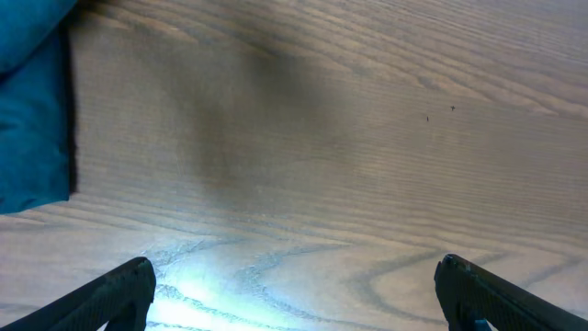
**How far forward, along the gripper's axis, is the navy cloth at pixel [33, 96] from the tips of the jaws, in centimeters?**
About 14.6 cm, forward only.

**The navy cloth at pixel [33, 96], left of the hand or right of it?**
Confirmed: left.

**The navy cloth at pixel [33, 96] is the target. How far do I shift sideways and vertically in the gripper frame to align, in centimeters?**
The gripper should go 19.3 cm left and 2.3 cm up.

